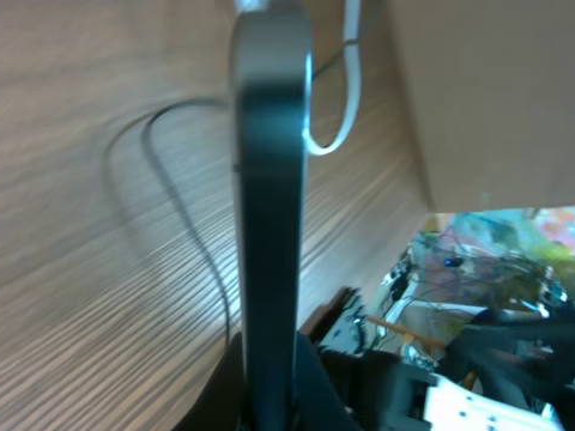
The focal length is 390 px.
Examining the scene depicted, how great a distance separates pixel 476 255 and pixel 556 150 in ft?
5.998

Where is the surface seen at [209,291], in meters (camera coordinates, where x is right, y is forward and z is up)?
(-0.085, 0.416, -0.082)

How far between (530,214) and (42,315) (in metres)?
2.433

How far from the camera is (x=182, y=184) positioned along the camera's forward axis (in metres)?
0.394

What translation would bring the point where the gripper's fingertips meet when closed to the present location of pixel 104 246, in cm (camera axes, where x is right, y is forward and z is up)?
(-15.5, 23.6, 0.7)

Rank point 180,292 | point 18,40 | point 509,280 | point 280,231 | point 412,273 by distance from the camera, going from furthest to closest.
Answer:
point 412,273 > point 509,280 > point 180,292 > point 18,40 > point 280,231

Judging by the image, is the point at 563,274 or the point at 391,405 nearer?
the point at 391,405

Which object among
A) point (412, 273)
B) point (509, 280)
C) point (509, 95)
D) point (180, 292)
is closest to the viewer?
point (180, 292)

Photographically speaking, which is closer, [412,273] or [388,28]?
[388,28]

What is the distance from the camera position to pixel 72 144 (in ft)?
1.026

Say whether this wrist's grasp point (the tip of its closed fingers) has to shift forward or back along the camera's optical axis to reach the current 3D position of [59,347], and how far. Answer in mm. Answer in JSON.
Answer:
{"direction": "forward", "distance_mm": 206}

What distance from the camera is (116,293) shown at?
13.33 inches

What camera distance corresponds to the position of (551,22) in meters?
0.634

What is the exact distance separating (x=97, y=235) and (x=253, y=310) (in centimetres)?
30.9

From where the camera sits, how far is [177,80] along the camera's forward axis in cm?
39.2

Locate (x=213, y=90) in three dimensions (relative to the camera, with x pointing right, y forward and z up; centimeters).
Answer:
(-8.2, 42.6, 13.8)

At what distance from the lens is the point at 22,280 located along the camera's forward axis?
283 mm

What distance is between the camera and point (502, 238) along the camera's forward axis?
229.4 centimetres

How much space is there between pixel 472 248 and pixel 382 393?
7.345 ft

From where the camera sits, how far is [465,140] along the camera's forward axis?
2.615 feet

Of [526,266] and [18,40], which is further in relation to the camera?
[526,266]

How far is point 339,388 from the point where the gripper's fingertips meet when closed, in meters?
0.410

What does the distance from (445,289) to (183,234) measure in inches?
95.43

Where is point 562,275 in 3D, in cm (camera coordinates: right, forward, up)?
(147.4, 212.2, -32.5)

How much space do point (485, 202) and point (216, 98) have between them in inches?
25.49

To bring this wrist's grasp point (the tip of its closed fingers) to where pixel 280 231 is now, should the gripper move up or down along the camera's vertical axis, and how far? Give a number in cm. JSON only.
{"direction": "up", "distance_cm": 3.2}

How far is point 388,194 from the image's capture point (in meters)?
0.734
